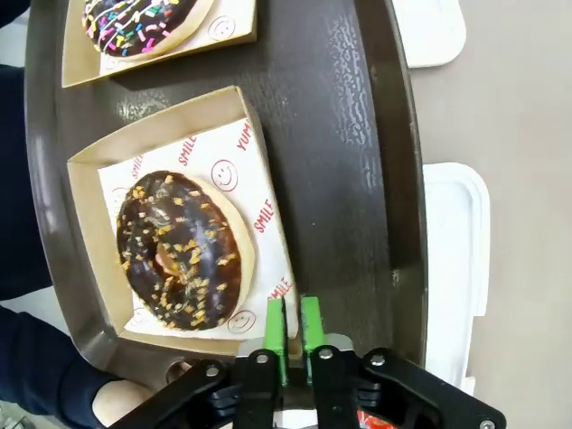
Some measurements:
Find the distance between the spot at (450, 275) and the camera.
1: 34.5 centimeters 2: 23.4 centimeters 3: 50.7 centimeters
1: 34.5 centimeters
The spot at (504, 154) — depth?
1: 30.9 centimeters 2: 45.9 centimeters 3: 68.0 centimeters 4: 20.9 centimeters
1: 30.9 centimeters
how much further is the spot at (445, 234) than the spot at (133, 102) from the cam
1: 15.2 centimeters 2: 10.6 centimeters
1: 15.2 centimeters
